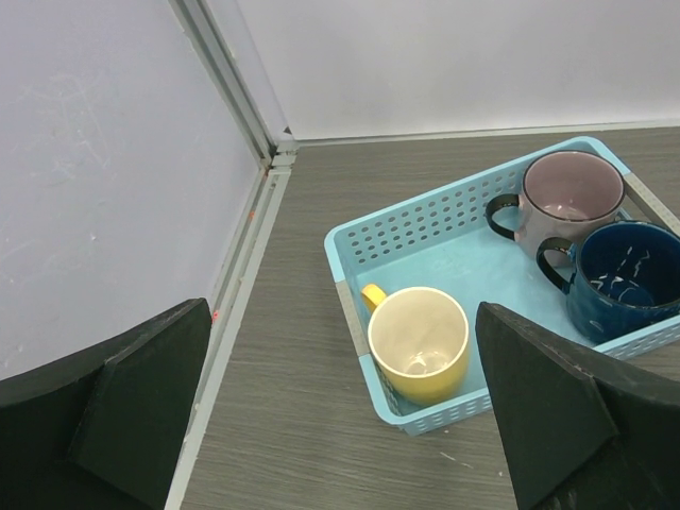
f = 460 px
Give the depth of the blue basket @ column 430, row 227 relative to the camera. Answer: 503 millimetres.
camera to the cream-yellow mug @ column 420, row 340 distance pls Answer: 418 millimetres.
Say the depth of the mauve mug @ column 568, row 192. Answer: 459 millimetres.
What is the direct line distance between pixel column 14, row 109 and the cream-yellow mug @ column 420, row 340? Answer: 390 millimetres.
For this photo, is pixel column 1, row 329 or the navy mug @ column 632, row 276 closer to the camera? Answer: Pixel column 1, row 329.
depth of pixel column 66, row 302 Answer: 419 millimetres.
Hey, which is nearer the camera, pixel column 459, row 277 or pixel column 514, row 108? Answer: Pixel column 459, row 277.
